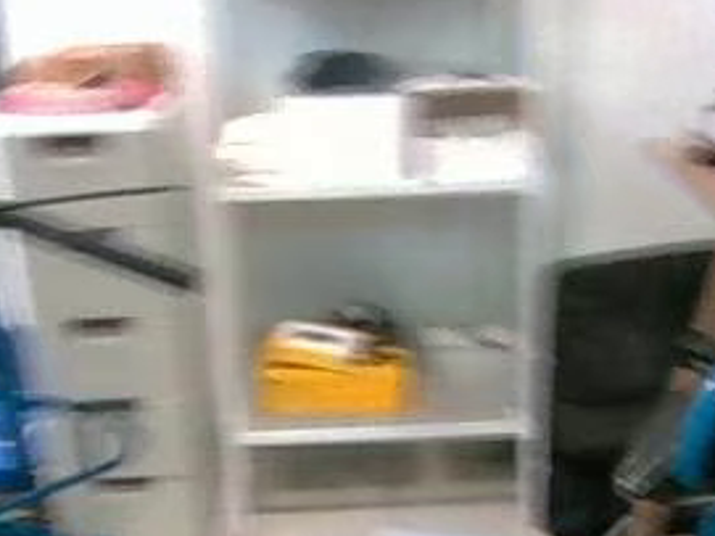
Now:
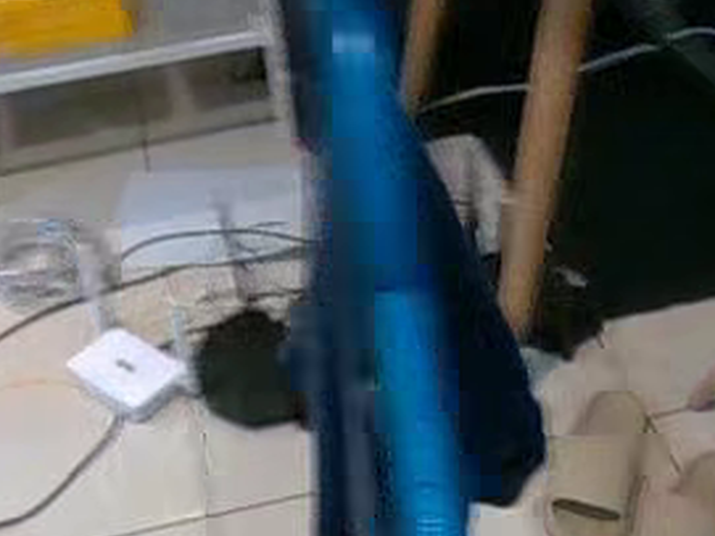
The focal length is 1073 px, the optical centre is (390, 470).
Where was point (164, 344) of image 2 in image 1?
out of view
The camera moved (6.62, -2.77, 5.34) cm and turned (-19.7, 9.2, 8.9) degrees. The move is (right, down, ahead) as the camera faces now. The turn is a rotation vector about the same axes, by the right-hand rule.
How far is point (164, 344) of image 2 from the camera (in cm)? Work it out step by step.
In image 1: out of view, so can't triangulate
Depth ≈ 140.5 cm
